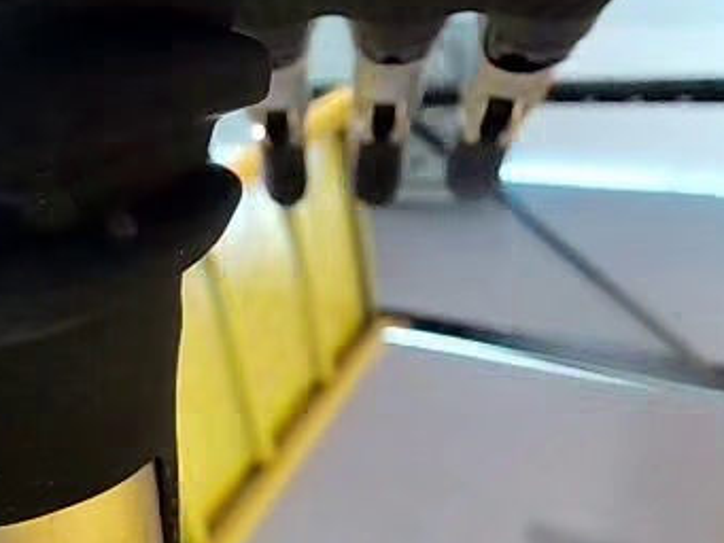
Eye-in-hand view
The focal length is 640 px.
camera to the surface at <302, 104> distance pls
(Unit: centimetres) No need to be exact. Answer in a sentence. The surface at <302, 104> lies at roughly 14 cm from the camera.
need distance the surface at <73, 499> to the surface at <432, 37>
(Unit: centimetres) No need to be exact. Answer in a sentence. Measured in 3D, the distance from the surface at <73, 499> to the surface at <432, 37> is 9 cm.
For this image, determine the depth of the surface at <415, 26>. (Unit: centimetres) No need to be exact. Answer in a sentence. From where the picture was taken, the surface at <415, 26> is about 11 cm away.
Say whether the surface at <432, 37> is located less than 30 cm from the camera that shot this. yes
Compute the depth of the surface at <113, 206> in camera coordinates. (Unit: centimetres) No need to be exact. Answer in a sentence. From the viewpoint of this photo, the surface at <113, 206> is 6 cm away.
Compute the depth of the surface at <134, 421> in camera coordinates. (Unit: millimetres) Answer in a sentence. Looking through the camera, the surface at <134, 421> is about 75 mm away.
